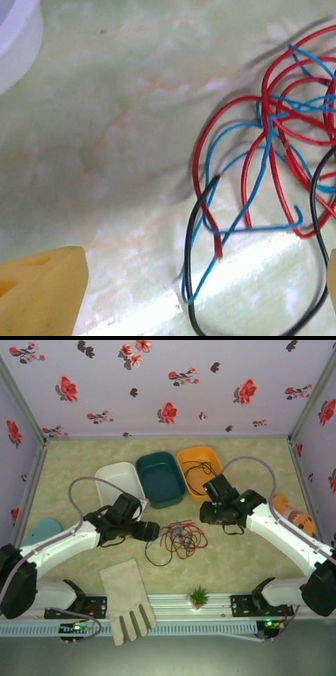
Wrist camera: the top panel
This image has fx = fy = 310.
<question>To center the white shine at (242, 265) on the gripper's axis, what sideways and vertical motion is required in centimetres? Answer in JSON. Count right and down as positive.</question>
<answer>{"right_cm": 2.2, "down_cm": 8.2}</answer>
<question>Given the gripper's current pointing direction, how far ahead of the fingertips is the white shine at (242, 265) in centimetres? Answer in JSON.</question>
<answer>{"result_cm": 6.1}</answer>
